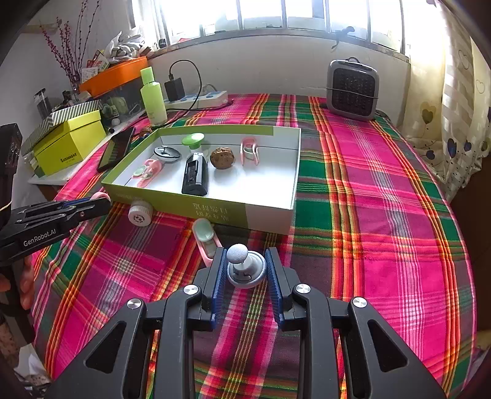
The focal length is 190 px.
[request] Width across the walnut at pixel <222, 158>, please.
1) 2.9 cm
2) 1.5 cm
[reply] 1
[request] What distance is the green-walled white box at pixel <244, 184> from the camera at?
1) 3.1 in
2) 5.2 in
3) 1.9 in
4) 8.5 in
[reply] 4
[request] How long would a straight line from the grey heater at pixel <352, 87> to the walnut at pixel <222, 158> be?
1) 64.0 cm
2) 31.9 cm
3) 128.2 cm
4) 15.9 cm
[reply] 2
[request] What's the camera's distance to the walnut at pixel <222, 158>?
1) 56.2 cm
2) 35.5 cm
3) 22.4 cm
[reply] 3
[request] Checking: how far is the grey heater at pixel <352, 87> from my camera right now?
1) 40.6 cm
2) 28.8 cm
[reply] 2
